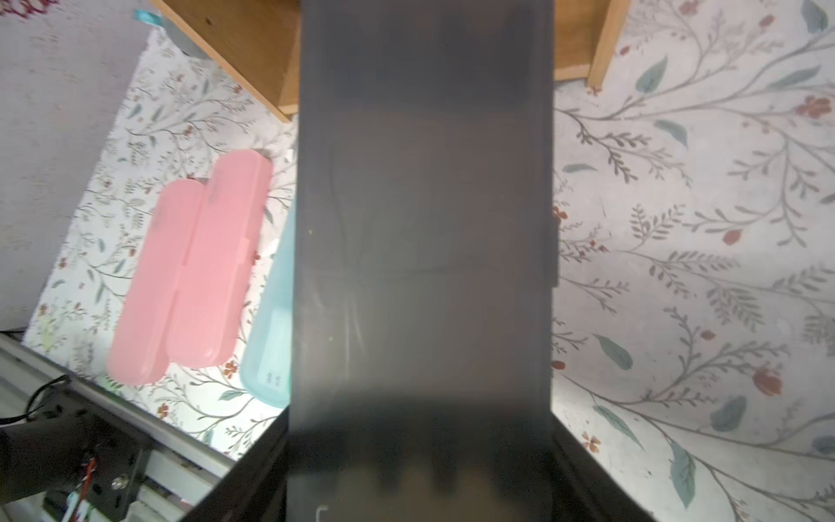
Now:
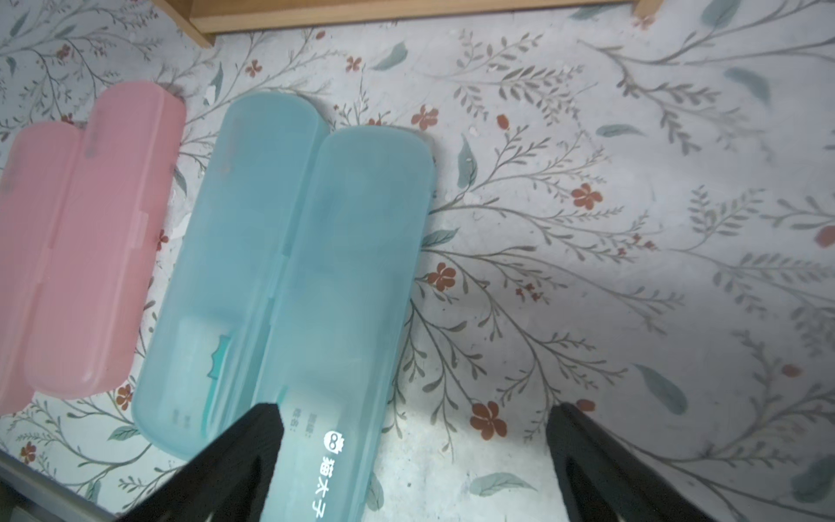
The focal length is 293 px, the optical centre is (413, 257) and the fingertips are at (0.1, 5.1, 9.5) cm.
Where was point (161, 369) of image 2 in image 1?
[259, 346]
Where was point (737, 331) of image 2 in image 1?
[667, 307]
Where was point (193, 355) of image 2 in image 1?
[282, 335]
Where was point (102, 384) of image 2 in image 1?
[217, 359]
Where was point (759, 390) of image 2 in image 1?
[684, 350]
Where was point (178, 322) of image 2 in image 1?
[271, 313]
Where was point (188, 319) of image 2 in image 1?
[278, 310]
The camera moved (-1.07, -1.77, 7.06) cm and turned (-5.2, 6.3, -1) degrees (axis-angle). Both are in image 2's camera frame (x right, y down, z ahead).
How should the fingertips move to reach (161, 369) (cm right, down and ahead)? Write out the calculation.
In image 1: (259, 346)
Lens distortion: small
Corrected for the turn = (259, 346) rotated by (5.2, -6.3, 1) degrees = (218, 319)
Disparity in x = 218 − 161 = 57 px
Pixels from centre = 218 − 413 = -195 px
Depth = (focal length × move right − pixels from centre × move ahead) ÷ disparity = (293 × (-1.07) − (-195) × 7.06) ÷ 57 = (-313.51 − (-1376.7)) ÷ 57 = 1063.19 ÷ 57 = 18.7 cm
Right of the camera ≈ -16.1 cm
Down from the camera ≈ 6.7 cm
From the fingertips = (right, down, depth) − fingertips = (-16.1, 6.7, 18.7) − (0.1, 5.1, 9.5) = (-16.2, 1.6, 9.2) cm
Would closing now pinch that exact spot? no
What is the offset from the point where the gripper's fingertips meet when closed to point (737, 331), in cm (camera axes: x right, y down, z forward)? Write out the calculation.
In image 1: (667, 307)
Lens distortion: small
Corrected for the turn = (667, 307) rotated by (5.2, -6.3, 1) degrees = (612, 281)
Disparity in x = 612 − 737 = -125 px
Pixels from centre = 612 − 413 = 199 px
Depth = (focal length × move right − pixels from centre × move ahead) ÷ disparity = (293 × (-1.07) − 199 × 7.06) ÷ (-125) = (-313.51 − 1404.94) ÷ (-125) = -1718.45 ÷ (-125) = 13.7 cm
Right of the camera ≈ 15.2 cm
Down from the camera ≈ 3.2 cm
From the fingertips = (right, down, depth) − fingertips = (15.2, 3.2, 13.7) − (0.1, 5.1, 9.5) = (15.1, -1.9, 4.2) cm
Would closing now pinch that exact spot? no
